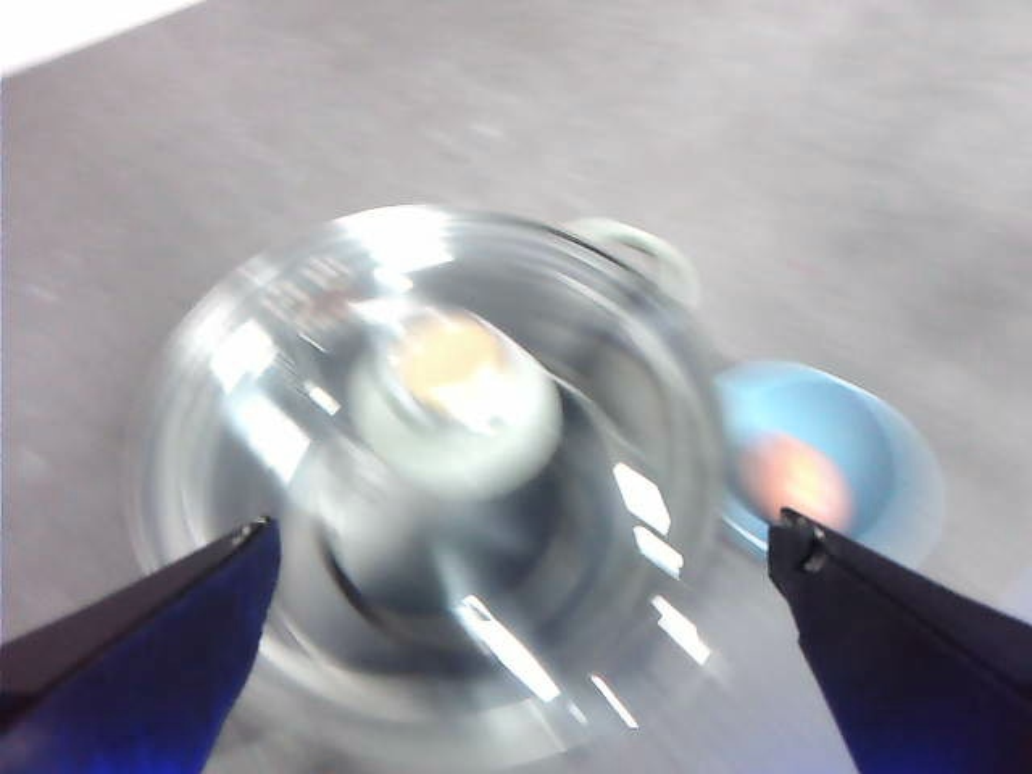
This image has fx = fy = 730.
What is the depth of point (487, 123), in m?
0.590
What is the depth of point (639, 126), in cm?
59.9
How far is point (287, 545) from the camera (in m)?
0.354
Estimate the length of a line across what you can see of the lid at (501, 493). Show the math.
Physical span ≈ 23.3 cm
Endpoints: (133, 465), (717, 510)
Apparent span = √((717 − 133)² + (510 − 465)²) = 586 px
